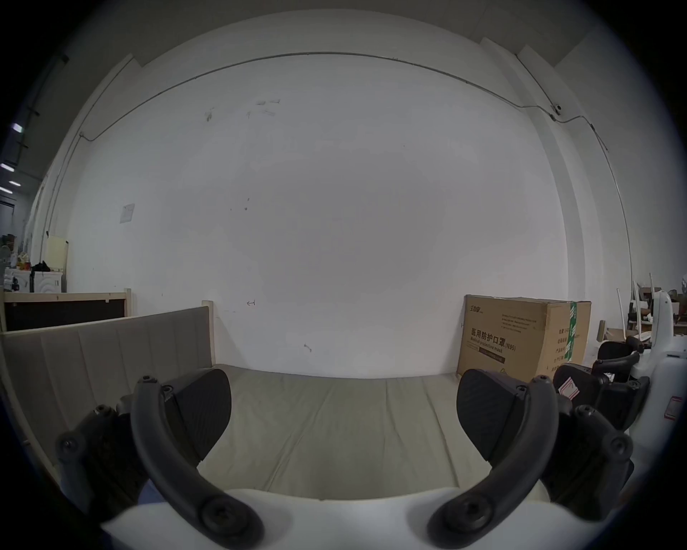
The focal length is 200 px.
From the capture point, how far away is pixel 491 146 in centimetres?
111.9

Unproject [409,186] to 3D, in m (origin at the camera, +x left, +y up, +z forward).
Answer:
(-0.392, 0.534, 1.103)

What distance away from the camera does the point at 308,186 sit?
108.6 cm

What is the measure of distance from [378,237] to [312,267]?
1.300 ft

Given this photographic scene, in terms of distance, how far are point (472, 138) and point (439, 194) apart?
2.238 ft

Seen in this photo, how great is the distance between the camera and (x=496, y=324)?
79.8 centimetres

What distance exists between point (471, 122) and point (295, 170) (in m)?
1.468

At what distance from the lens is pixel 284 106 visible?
110.4 cm

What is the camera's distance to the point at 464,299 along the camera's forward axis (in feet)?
3.604

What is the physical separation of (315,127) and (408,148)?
2.053 feet

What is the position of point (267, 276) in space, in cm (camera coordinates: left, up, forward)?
(41.8, -0.1, 106.3)

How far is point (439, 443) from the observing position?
18.87 inches

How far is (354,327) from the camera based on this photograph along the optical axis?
1.071 metres

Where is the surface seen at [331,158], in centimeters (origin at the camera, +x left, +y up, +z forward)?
(7.3, 71.2, 109.6)

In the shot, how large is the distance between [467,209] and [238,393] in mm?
1633

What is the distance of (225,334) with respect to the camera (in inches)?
40.76

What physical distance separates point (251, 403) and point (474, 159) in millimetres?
1961

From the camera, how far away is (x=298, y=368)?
1047mm
